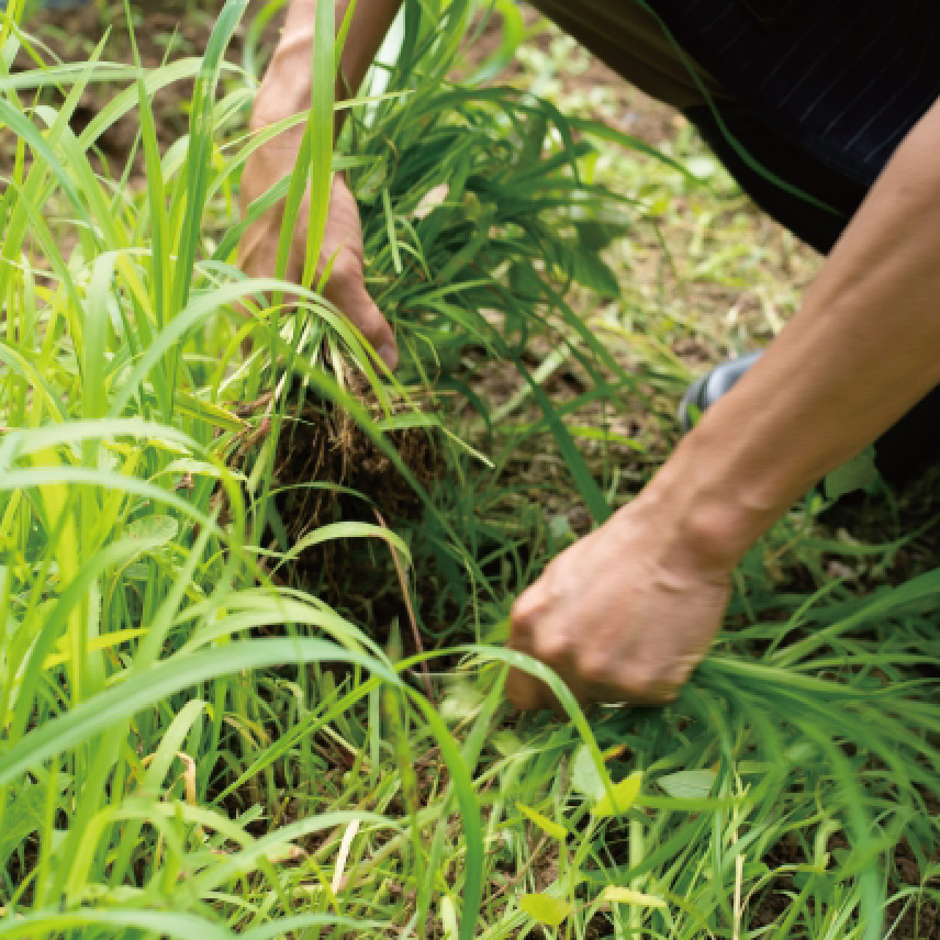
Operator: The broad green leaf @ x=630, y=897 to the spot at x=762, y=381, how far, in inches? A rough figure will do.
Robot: 10in
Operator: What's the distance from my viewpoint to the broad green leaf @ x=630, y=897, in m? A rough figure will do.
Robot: 0.75m
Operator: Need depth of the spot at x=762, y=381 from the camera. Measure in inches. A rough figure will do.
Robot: 30in
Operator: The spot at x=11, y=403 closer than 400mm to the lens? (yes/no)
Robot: no
